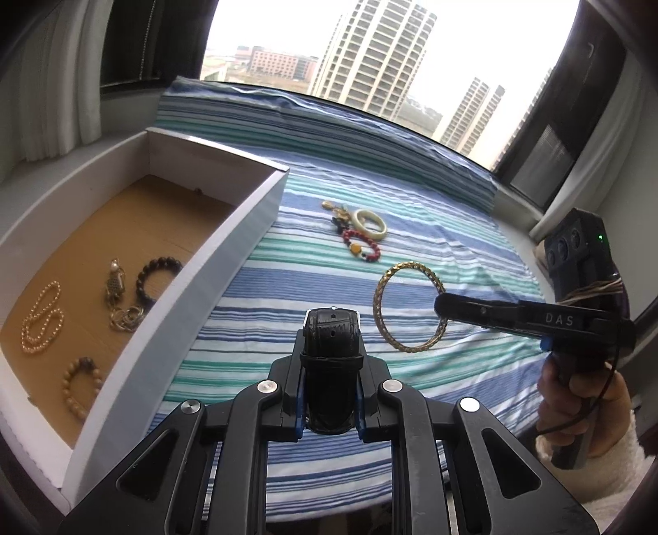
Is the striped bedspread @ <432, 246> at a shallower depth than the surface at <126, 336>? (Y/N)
N

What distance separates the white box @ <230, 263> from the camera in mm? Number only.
292

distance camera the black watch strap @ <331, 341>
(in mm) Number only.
84

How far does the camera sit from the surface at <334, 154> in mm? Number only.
667

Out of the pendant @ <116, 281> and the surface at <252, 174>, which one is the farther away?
surface at <252, 174>

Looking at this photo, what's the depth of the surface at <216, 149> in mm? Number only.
347

